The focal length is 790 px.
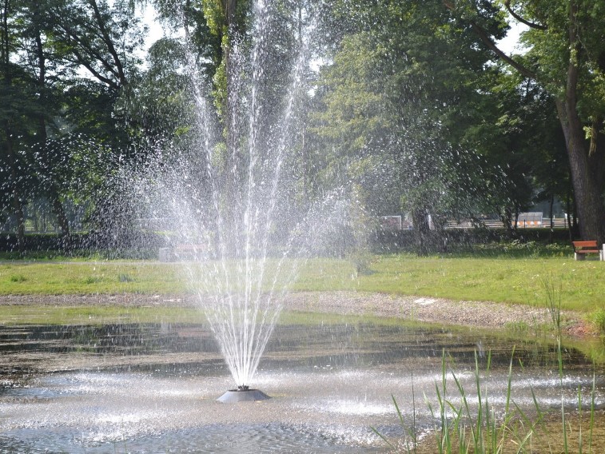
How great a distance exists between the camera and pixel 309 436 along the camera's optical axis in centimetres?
858

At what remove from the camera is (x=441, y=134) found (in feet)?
115

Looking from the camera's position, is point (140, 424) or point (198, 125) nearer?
point (140, 424)

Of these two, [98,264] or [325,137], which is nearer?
[98,264]

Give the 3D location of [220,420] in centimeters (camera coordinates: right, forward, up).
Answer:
(-97, 940, -230)

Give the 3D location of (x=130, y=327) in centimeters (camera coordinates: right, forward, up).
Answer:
(-414, 1912, -242)

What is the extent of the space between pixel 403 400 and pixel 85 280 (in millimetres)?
19785

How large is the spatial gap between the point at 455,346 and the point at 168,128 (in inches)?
1385

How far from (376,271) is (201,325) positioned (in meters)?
9.13

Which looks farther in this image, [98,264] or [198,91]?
[198,91]

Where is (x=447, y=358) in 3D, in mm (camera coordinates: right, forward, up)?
(2408, 13144, -2176)

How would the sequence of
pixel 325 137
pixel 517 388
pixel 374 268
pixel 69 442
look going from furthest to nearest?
pixel 325 137 → pixel 374 268 → pixel 517 388 → pixel 69 442

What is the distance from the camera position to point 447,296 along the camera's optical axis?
21178mm

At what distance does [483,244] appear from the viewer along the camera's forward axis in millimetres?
42046

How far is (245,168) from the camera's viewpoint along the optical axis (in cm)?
4009

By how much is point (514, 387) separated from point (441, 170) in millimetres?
24740

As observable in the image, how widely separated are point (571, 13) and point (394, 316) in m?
17.0

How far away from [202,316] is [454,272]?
329 inches

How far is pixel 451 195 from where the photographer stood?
115 feet

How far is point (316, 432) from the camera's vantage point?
8797mm

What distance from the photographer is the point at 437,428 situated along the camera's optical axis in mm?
8838

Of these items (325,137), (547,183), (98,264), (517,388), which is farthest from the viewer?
(547,183)

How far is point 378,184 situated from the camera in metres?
36.5
